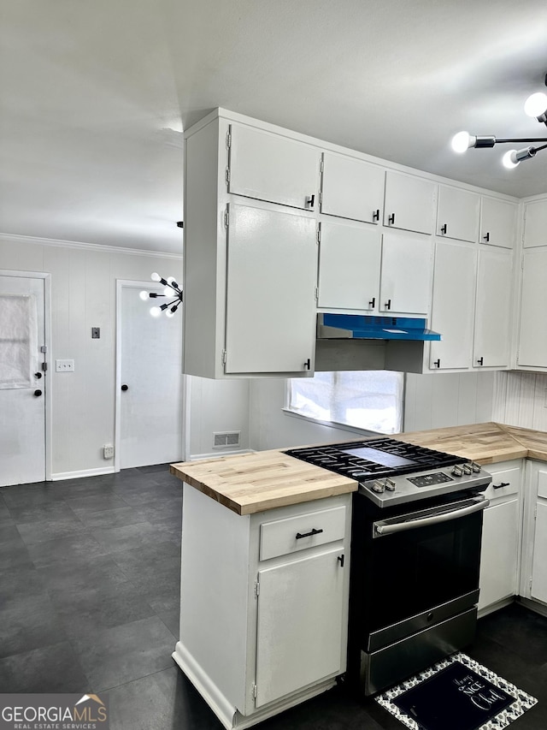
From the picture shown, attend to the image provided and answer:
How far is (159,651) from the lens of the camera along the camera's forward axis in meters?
2.41

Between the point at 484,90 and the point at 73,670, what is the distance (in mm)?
2992

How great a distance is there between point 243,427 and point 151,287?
2070 millimetres

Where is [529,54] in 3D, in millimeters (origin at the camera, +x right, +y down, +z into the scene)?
(842, -1021, 1631)

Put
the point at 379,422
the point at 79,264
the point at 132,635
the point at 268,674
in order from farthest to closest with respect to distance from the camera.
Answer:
the point at 79,264 → the point at 379,422 → the point at 132,635 → the point at 268,674

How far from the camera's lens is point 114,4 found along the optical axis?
143cm

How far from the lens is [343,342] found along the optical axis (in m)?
3.03

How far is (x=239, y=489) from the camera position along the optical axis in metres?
1.94

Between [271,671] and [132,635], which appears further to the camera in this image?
[132,635]

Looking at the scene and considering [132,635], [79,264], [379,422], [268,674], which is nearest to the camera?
[268,674]

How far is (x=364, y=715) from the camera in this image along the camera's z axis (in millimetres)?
2029

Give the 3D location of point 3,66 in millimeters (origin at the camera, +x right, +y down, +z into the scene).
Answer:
(-964, -1066, 1771)

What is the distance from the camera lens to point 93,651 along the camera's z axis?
2.40 m

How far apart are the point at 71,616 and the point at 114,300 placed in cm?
344

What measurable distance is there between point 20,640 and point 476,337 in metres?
3.08

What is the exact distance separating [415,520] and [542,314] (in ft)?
6.10

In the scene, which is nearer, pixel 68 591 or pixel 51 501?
pixel 68 591

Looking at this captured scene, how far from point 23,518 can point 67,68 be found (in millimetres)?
3553

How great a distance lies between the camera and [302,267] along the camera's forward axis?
2.40m

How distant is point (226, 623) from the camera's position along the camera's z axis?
1973 mm

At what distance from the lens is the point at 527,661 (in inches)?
93.7

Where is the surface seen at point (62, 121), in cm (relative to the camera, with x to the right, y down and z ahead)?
(-95, -110, 224)

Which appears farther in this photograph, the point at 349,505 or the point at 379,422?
the point at 379,422
